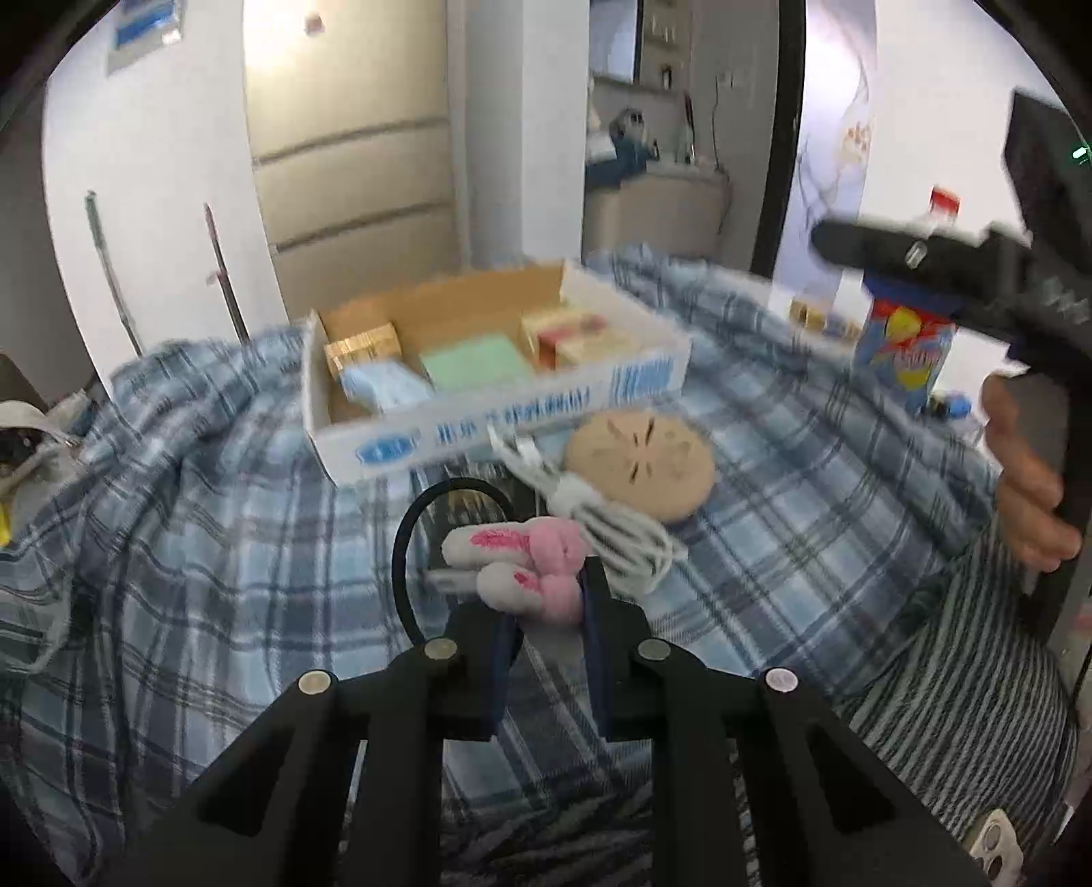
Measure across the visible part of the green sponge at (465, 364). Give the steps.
Actual size ≈ 6.9 cm
Endpoints: (428, 373), (520, 353)
Size in pixels = √((520 - 428)² + (373 - 353)²) = 94 px
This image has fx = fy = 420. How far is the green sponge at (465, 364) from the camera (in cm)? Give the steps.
Depth = focal length × actual size / size in pixels = 420 × 6.9 / 94 = 30.8 cm
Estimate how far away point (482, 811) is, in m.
0.106
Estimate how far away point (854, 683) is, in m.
0.131
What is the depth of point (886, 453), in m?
0.219
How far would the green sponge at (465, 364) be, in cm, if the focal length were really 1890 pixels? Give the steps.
Depth = focal length × actual size / size in pixels = 1890 × 6.9 / 94 = 138.7 cm
